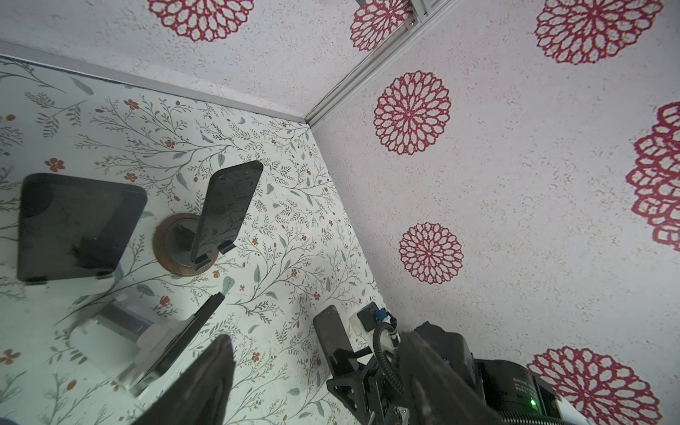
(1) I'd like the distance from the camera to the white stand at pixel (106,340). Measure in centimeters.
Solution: About 24.6 centimeters from the camera.
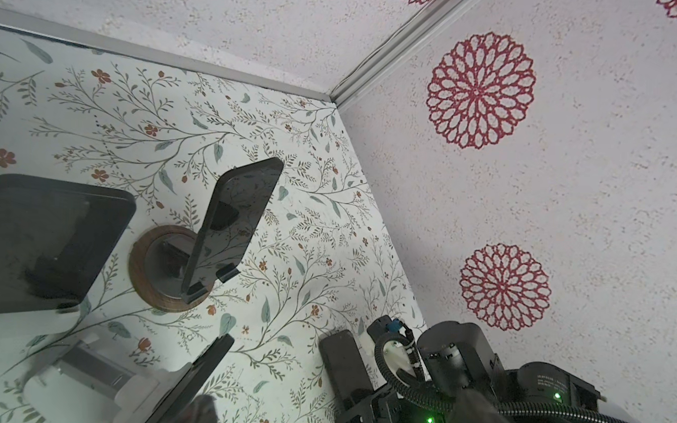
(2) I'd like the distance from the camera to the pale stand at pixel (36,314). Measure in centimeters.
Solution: About 27.7 centimeters from the camera.
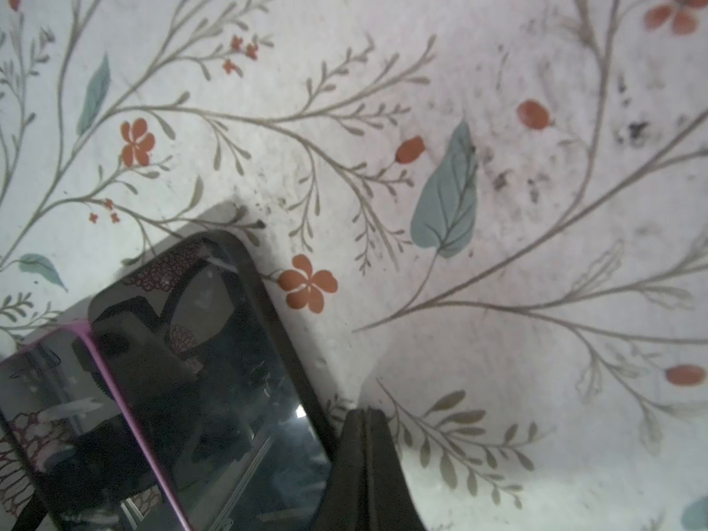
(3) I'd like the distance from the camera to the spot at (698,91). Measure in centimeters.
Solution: About 6.1 centimeters from the camera.
